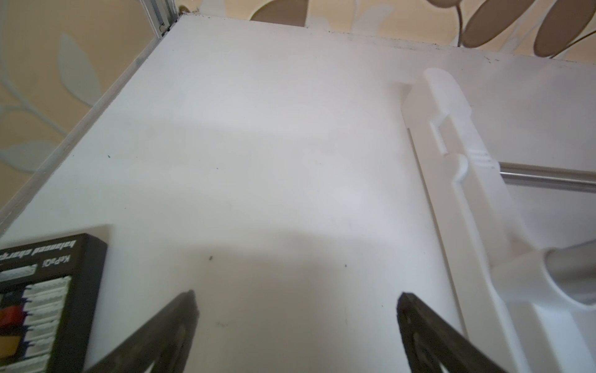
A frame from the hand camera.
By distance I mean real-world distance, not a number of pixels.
The spot at [296, 135] and the spot at [347, 170] sit about 0.061 m from each other.
The nearer to the camera, of the spot at [88, 245] and the spot at [296, 135], is the spot at [88, 245].
Relative to the camera, the spot at [51, 25] sits at a depth of 0.215 m.
As for the spot at [490, 110] and the spot at [58, 212], the farther away is the spot at [490, 110].
The distance from the spot at [490, 110] to the spot at [51, 25] is 0.497 m.
